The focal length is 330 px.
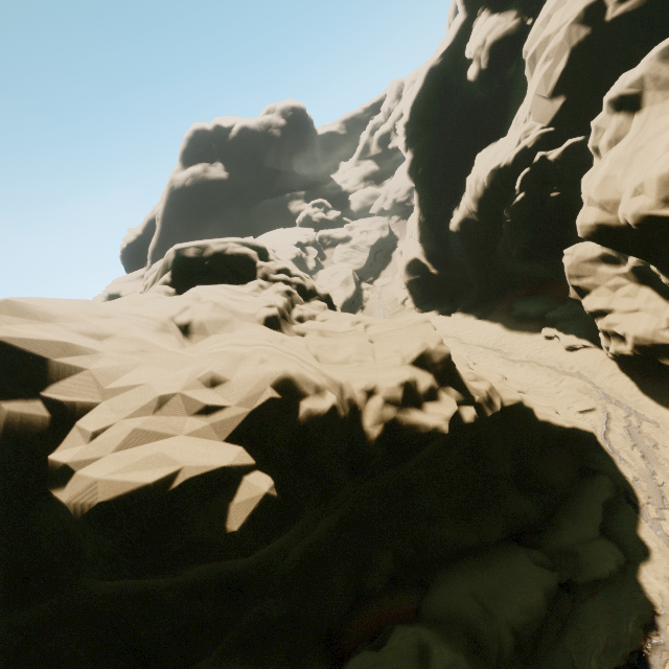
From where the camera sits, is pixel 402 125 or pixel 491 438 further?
pixel 402 125

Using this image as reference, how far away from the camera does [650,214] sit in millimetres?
7867

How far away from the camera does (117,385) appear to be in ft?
16.3

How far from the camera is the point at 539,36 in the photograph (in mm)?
18672

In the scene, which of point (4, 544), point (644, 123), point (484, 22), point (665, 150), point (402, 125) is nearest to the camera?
point (4, 544)

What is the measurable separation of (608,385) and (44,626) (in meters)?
19.1

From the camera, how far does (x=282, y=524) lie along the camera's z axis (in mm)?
4469

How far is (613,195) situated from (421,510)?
10.0 m

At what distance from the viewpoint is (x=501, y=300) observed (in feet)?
89.5

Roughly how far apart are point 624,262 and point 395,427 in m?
13.0

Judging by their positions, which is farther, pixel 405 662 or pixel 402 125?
pixel 402 125

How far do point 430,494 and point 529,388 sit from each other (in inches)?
407

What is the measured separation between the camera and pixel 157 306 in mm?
7391

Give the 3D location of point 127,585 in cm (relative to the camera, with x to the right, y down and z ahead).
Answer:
(-311, 377, 501)

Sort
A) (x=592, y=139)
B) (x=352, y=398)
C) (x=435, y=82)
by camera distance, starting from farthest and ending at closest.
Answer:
(x=435, y=82) → (x=592, y=139) → (x=352, y=398)

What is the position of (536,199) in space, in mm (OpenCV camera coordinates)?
(11130, -7449, 18406)

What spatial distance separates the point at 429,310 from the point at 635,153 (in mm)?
25334

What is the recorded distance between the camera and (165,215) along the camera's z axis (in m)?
74.4

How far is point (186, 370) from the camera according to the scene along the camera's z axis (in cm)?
543

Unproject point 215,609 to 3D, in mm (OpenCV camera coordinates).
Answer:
(-2046, 4751, 5770)

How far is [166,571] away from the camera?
4211 mm

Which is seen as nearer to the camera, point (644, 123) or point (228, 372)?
point (228, 372)

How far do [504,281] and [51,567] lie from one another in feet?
97.4
